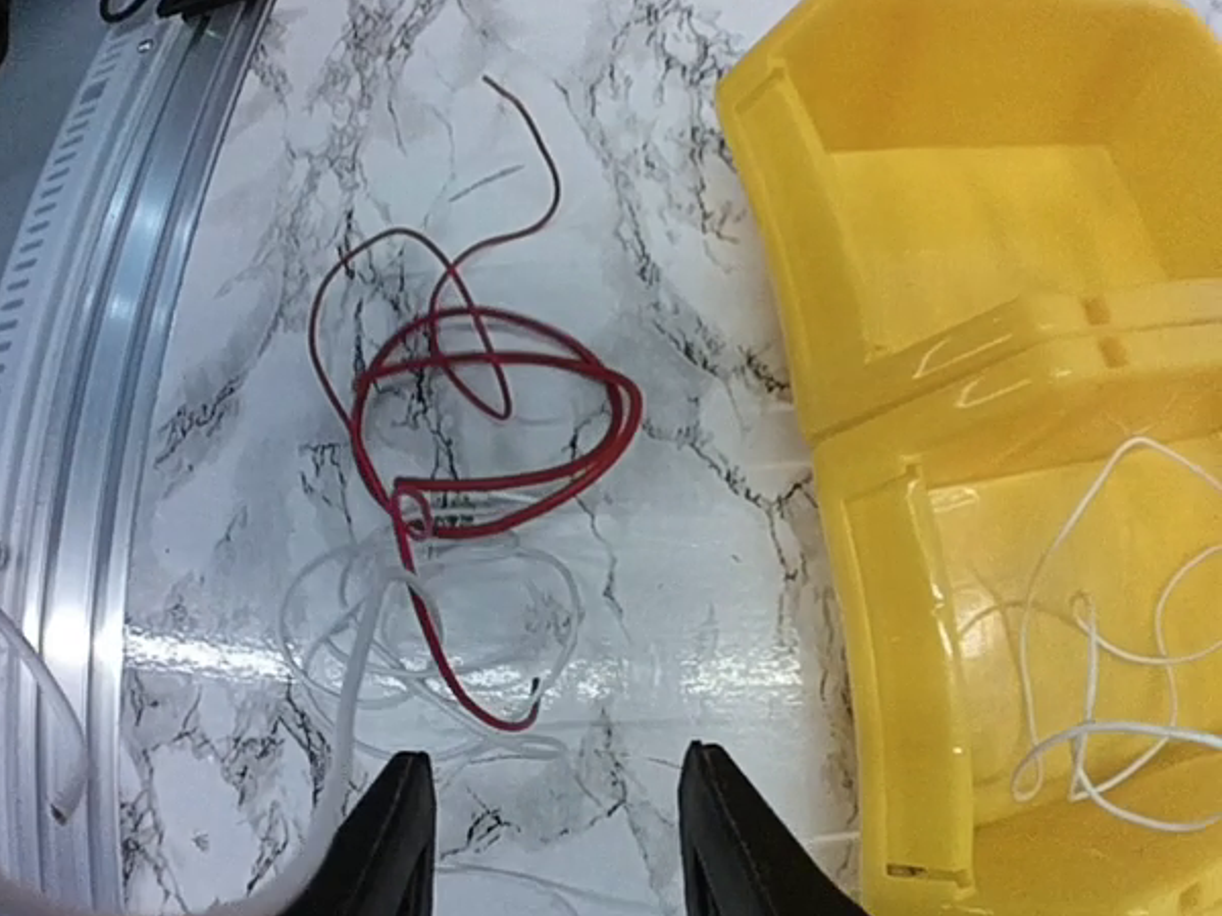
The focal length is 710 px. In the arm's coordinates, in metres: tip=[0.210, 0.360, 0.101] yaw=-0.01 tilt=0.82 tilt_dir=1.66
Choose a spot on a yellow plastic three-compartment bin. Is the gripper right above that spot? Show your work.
Yellow plastic three-compartment bin: pixel (980, 151)
Spot straight below the gripper: (595, 737)
Error right in the picture ≈ 0.152 m
Error up in the picture ≈ 0.183 m
Picture right, in the arm's axes = (cos(yaw), sin(yaw)) = (cos(-0.01), sin(-0.01)) = (1.000, -0.010)
Picture up, in the arm's axes = (-sin(yaw), cos(yaw)) = (0.010, 1.000)
Move = error right × picture right + error up × picture up = 0.152 × (1.000, -0.010) + 0.183 × (0.010, 1.000) = (0.154, 0.181) m
New position = tip + move = (0.210, 0.360) + (0.154, 0.181) = (0.364, 0.541) m
Distance to move = √(0.154² + 0.181²) = 0.238 m
Lined up (within 0.02 m)? 0.238 ≥ 0.02, so no
